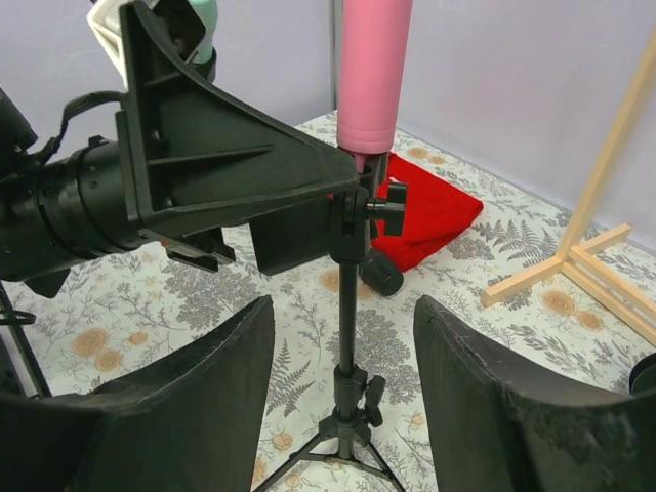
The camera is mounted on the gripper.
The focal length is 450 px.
The side-to-side move that centers the gripper on the tripod stand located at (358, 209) is 0.7 centimeters to the right.
In the pointing direction, the distance still to close between the jaws and the tripod stand is 6.7 centimeters.
